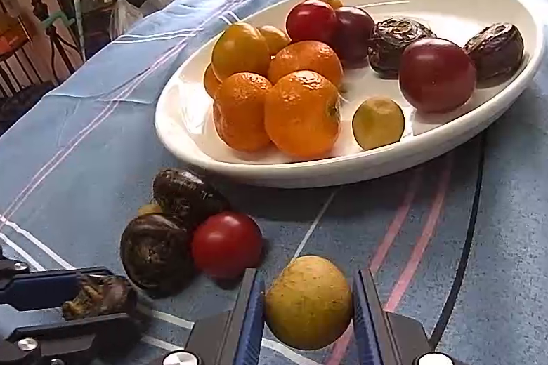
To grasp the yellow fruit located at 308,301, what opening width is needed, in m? Somewhere near 0.025 meters.
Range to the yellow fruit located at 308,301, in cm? The camera is 11.4 centimeters from the yellow fruit located at 308,301.
